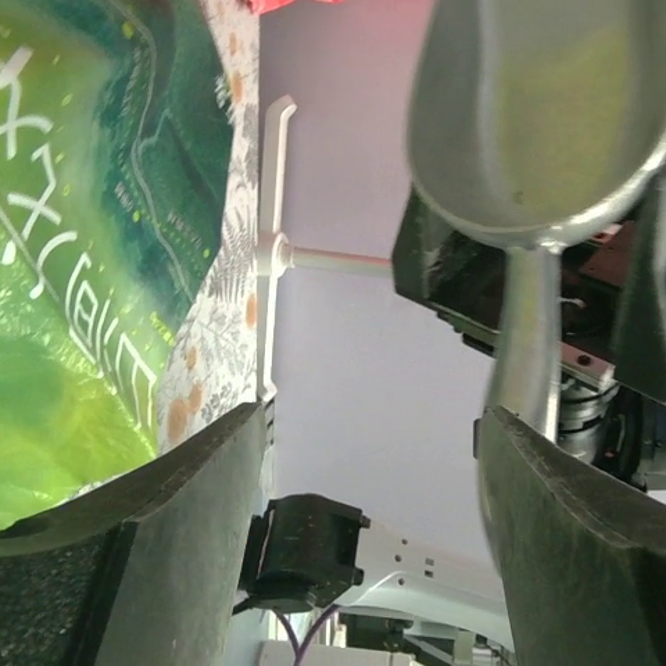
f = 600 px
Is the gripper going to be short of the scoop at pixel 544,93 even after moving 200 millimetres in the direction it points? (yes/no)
no

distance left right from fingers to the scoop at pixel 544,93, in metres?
right 0.05

